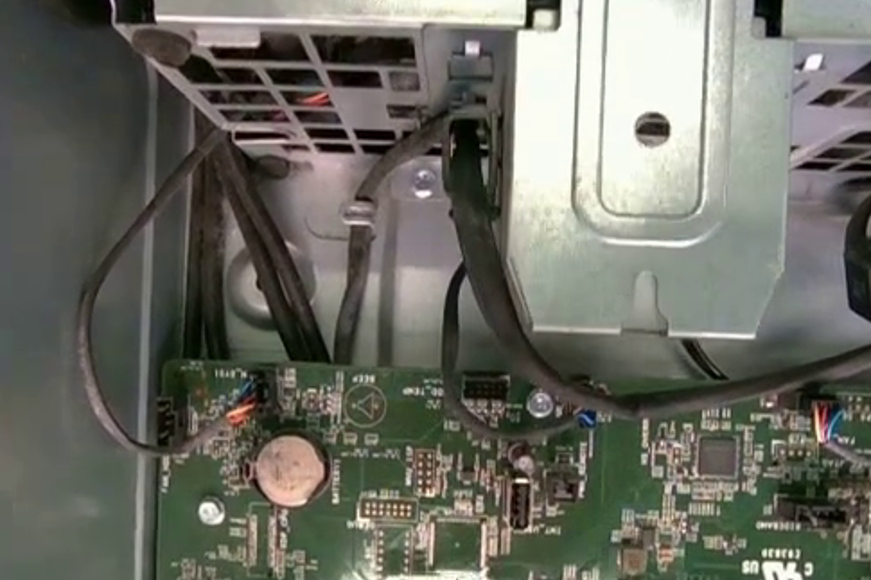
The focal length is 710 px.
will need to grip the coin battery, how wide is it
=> 0.8 inches
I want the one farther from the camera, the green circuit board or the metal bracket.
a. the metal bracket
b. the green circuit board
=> b
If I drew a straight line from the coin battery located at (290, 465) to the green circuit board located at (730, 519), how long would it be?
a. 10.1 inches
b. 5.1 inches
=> b
